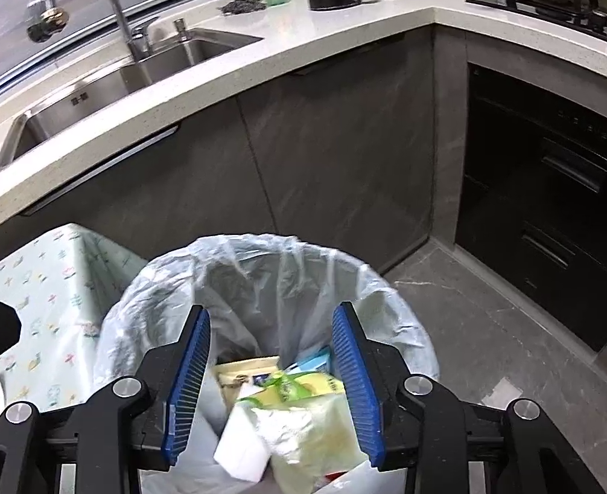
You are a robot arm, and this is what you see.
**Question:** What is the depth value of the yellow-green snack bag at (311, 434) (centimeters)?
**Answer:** 20.5 centimeters

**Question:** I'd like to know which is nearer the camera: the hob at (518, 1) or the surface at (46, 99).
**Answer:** the hob at (518, 1)

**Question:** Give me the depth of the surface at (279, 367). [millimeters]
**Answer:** 447 millimeters

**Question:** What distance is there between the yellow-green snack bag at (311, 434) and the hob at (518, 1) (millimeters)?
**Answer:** 983 millimeters

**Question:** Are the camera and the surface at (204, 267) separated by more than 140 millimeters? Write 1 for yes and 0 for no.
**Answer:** 1

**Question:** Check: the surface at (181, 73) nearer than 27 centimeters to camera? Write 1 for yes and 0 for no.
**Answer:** 0

